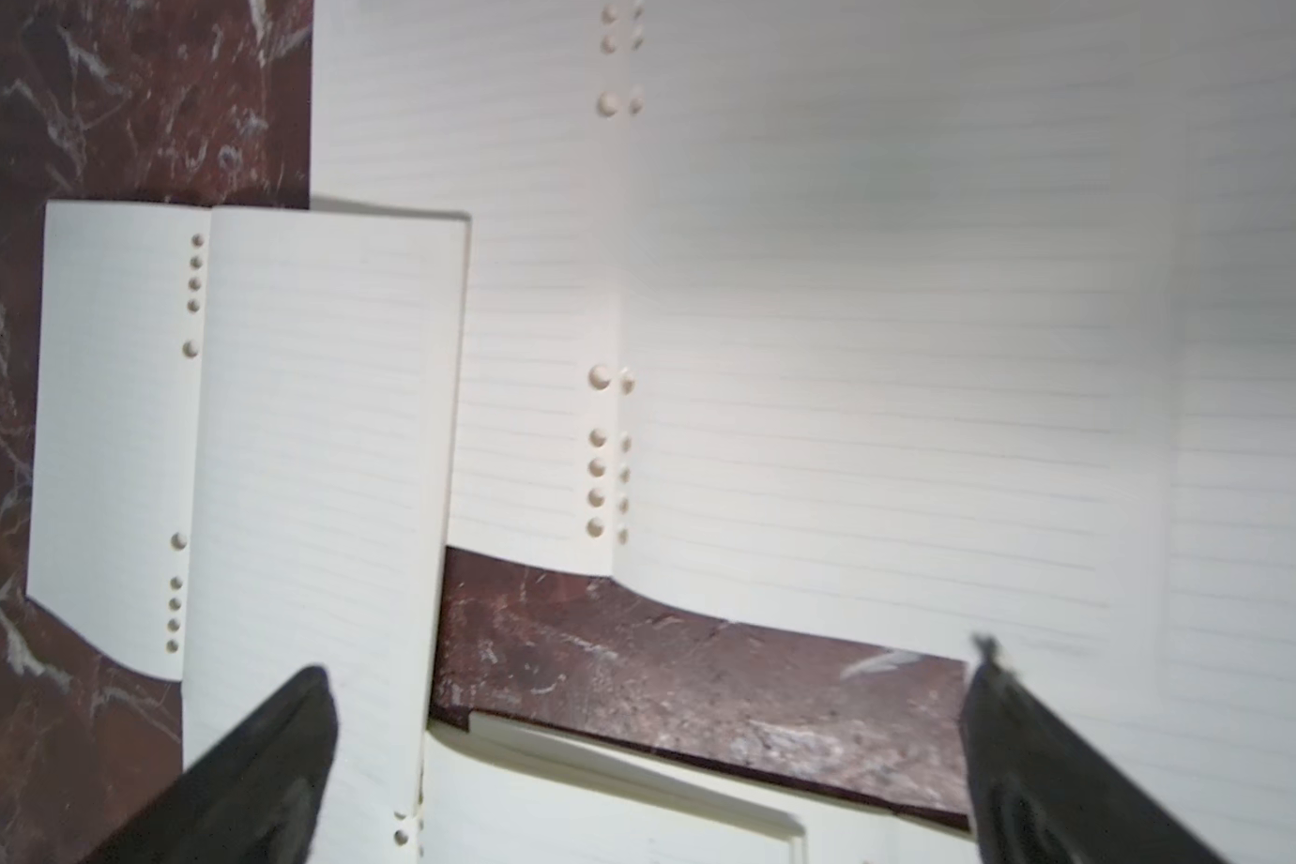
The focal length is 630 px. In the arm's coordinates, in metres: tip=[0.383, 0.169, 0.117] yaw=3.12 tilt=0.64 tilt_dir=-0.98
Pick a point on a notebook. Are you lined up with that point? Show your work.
Notebook: pixel (1013, 285)
Where the gripper would land if it went straight down: (782, 538)
Error right in the image ≈ 0.061 m
Error up in the image ≈ 0.068 m
Image right, in the arm's axes = (cos(yaw), sin(yaw)) = (cos(3.12), sin(3.12)) = (-1.000, 0.022)
Image up, in the arm's axes = (-sin(yaw), cos(yaw)) = (-0.022, -1.000)
Move = error right × image right + error up × image up = 0.061 × (-1.000, 0.022) + 0.068 × (-0.022, -1.000) = (-0.062, -0.067) m
Goal = tip + move = (0.383, 0.169) + (-0.062, -0.067) = (0.321, 0.102) m
Length of the move = √((-0.062)² + (-0.067)²) = 0.091 m
Lined up (within 0.02 m)? 0.091 ≥ 0.02, so no
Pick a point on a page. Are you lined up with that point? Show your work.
Page: pixel (125, 281)
Where the gripper would land if it went straight down: (782, 538)
Error right in the image ≈ -0.335 m
Error up in the image ≈ 0.086 m
Image right, in the arm's axes = (cos(yaw), sin(yaw)) = (cos(3.12), sin(3.12)) = (-1.000, 0.022)
Image up, in the arm's axes = (-sin(yaw), cos(yaw)) = (-0.022, -1.000)
Move = error right × image right + error up × image up = -0.335 × (-1.000, 0.022) + 0.086 × (-0.022, -1.000) = (0.333, -0.093) m
Goal = tip + move = (0.383, 0.169) + (0.333, -0.093) = (0.716, 0.076) m
Length of the move = √(0.333² + (-0.093)²) = 0.346 m
Lined up (within 0.02 m)? 0.346 ≥ 0.02, so no
